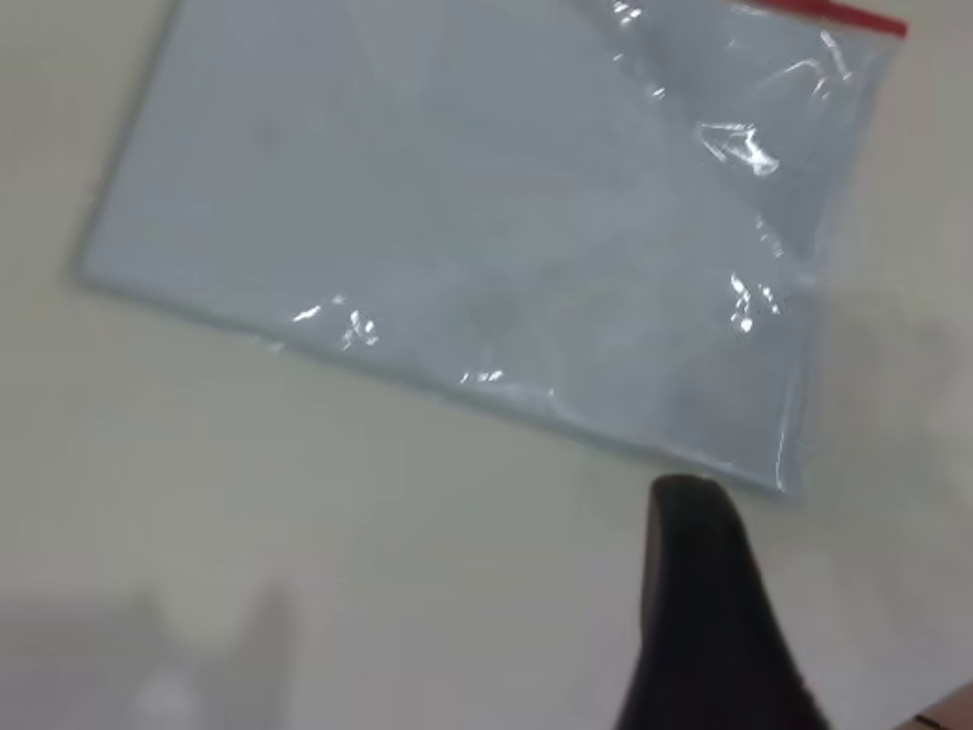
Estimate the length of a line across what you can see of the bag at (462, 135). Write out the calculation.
Real size ≈ 30.8 cm
Edge pixels: (160, 42), (821, 247)
Apparent size = √((821 − 160)² + (247 − 42)²) = 692 px
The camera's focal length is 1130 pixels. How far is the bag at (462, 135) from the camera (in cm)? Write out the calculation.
Depth = focal length × real size ÷ apparent size = 1130 × 30.8 ÷ 692 = 50.3 cm
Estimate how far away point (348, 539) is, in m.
0.439
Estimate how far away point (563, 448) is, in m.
0.477
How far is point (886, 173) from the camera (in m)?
0.558
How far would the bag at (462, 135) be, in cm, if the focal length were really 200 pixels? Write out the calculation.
Depth = focal length × real size ÷ apparent size = 200 × 30.8 ÷ 692 = 8.9 cm
